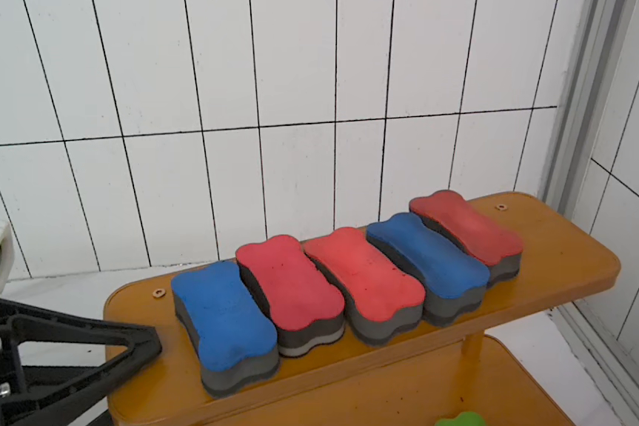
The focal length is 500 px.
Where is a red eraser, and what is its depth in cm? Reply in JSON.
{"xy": [448, 214], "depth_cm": 31.1}
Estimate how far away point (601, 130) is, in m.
0.505
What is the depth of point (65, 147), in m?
0.506
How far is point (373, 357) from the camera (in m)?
0.256
